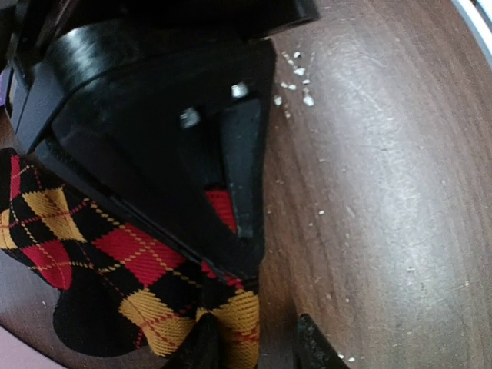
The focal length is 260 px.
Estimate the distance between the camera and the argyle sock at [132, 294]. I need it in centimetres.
10.8

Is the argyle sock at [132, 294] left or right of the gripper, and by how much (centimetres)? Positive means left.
5.8

